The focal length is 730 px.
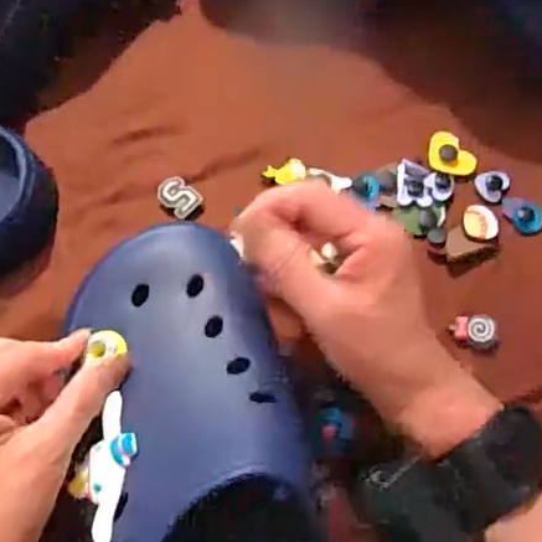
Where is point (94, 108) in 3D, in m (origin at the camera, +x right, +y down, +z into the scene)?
(-0.116, -0.107, 0.476)

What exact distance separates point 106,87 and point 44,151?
0.217 feet

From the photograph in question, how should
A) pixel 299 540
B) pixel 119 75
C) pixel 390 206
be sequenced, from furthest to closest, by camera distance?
pixel 119 75
pixel 390 206
pixel 299 540

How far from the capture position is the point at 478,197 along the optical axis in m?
0.444

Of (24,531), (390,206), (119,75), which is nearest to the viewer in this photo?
(24,531)

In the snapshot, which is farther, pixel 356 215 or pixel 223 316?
pixel 223 316

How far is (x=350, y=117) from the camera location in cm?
49.3

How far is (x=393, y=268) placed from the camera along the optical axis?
1.073 feet

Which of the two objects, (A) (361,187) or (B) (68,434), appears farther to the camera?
(A) (361,187)

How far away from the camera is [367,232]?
1.066ft

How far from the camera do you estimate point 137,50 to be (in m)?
0.504

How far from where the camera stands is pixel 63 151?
1.507ft

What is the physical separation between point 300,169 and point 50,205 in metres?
0.156

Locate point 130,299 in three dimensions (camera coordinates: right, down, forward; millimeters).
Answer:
(-72, 15, 373)

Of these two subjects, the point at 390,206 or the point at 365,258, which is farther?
the point at 390,206

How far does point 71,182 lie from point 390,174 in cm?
19.9

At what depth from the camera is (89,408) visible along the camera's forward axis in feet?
1.120

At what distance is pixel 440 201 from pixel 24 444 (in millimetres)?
271

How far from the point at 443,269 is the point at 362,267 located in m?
0.128

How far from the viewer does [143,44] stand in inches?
19.90

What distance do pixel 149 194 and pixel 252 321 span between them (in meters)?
0.136

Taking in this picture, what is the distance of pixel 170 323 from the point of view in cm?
36.5

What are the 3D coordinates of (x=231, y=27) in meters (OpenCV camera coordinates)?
(-0.029, -0.175, 0.520)
